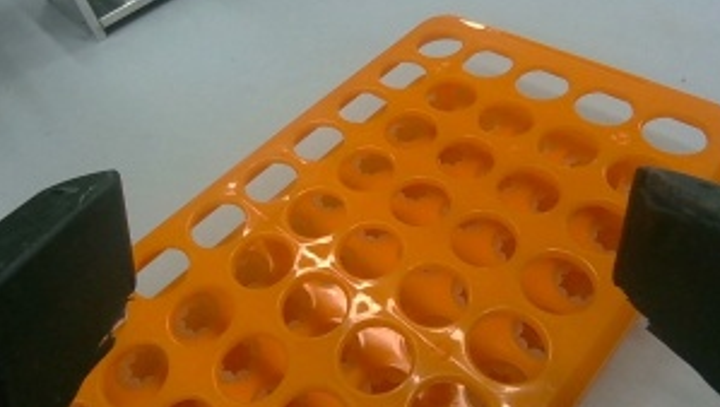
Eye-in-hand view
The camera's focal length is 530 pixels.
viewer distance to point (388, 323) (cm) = 13.6
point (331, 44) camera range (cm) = 30.3
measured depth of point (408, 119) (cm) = 18.4
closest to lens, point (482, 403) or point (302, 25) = point (482, 403)
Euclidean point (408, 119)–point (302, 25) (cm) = 16.7
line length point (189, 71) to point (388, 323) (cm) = 23.0
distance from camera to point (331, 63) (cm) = 29.2
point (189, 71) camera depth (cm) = 30.6
